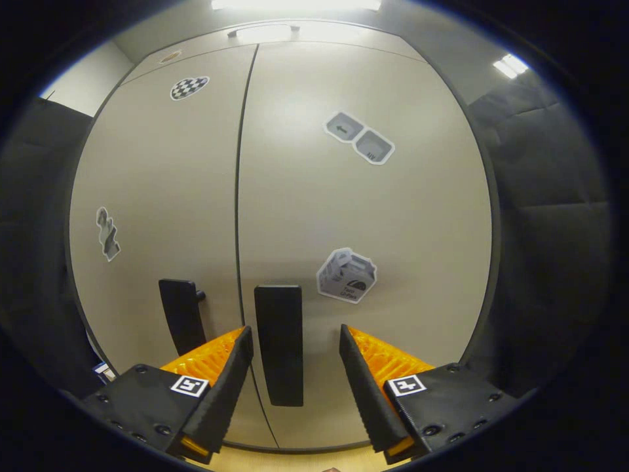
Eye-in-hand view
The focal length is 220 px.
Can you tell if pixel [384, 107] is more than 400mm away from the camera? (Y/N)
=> N.
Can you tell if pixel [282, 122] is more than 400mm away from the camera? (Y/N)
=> N.
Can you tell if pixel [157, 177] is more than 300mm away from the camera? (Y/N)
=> N.
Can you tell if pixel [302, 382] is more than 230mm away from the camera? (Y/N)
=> N.
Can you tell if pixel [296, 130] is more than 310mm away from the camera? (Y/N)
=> N.
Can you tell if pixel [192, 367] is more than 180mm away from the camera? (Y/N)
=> N.
